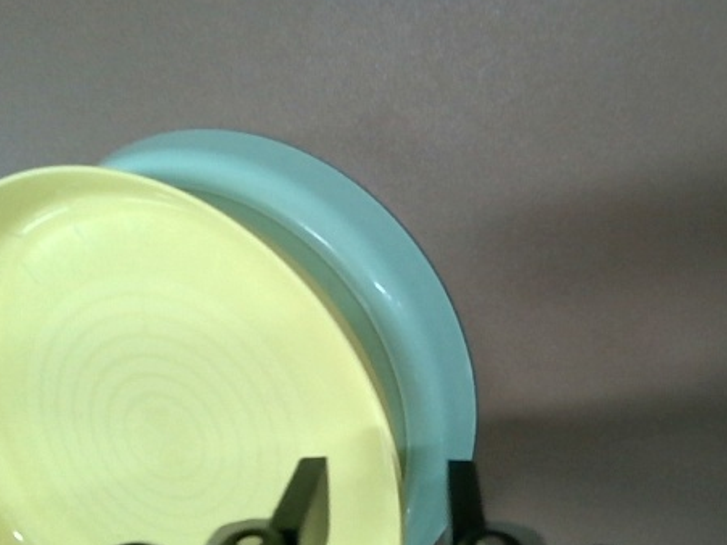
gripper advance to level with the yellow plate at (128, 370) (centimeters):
5.5
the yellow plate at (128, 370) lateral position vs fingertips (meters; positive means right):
-0.094
